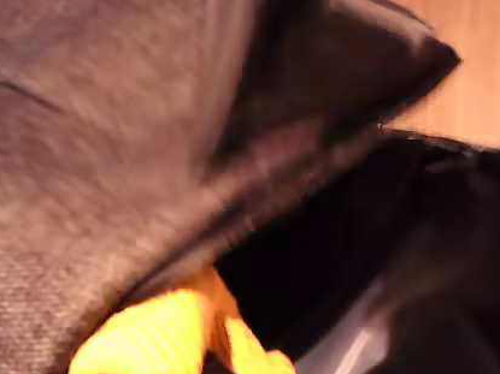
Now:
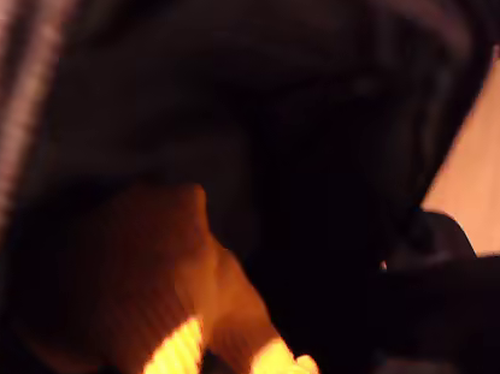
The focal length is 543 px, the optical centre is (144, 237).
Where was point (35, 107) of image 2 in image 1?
moved
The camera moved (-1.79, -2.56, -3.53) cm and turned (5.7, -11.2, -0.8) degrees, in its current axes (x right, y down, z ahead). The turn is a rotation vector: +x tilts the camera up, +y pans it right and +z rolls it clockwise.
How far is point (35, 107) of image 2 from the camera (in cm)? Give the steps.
Match in image 1: it moved, so can't triangulate
Estimated depth ≈ 7.1 cm
